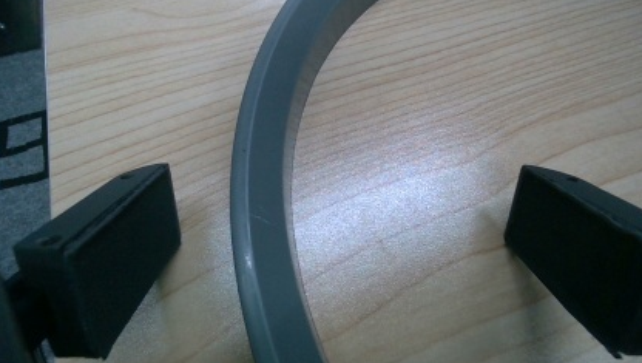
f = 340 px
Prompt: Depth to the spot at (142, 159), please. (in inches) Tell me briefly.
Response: Estimated at 4.1 in.

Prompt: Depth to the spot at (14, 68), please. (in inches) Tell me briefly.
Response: Maybe 34.8 in.

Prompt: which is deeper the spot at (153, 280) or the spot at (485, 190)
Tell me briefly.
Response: Looks like the spot at (485, 190).

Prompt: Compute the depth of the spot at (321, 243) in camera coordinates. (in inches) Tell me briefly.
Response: 3.7 in, roughly.

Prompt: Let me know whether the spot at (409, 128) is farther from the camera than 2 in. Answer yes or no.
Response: Yes

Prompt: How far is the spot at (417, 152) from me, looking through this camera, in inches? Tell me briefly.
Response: Its depth is about 4.2 in.

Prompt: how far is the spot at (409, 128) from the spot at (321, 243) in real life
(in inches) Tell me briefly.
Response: My estimate is 1.9 in.

